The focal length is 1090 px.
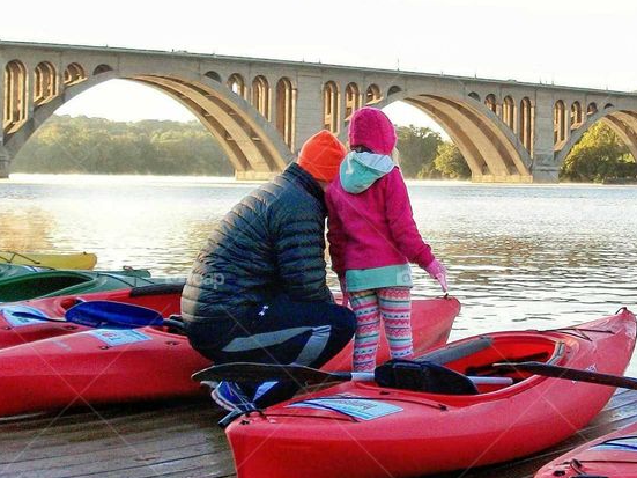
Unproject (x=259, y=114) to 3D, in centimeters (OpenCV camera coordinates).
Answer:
(-254, -541, 4770)

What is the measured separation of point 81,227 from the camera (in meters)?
21.4

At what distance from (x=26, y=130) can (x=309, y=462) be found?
40.5m

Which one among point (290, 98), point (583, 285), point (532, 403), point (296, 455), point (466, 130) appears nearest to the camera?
point (296, 455)

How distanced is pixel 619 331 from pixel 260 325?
191cm

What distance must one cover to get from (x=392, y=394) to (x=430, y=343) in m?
2.43

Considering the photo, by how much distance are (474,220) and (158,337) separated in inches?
851

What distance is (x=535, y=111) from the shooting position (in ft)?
199

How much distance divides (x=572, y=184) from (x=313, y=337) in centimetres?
6840

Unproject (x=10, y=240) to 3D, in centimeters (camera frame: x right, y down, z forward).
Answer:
(-486, 2, 1772)

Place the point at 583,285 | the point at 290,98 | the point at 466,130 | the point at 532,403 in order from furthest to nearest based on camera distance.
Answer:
the point at 466,130 > the point at 290,98 > the point at 583,285 > the point at 532,403

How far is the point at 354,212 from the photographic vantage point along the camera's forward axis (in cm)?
448

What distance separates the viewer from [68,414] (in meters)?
4.85

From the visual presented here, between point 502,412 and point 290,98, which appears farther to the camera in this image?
point 290,98

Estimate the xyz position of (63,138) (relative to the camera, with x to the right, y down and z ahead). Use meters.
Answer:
(-18.49, -7.29, 81.00)

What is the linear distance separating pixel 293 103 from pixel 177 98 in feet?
16.9

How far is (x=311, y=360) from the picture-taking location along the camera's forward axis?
14.7ft

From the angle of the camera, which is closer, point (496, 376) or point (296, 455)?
point (296, 455)

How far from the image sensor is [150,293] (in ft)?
21.5

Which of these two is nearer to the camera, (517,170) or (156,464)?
(156,464)

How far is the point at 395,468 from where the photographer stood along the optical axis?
11.7 ft

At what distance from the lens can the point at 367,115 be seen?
442 cm

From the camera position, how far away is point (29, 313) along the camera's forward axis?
5807 mm
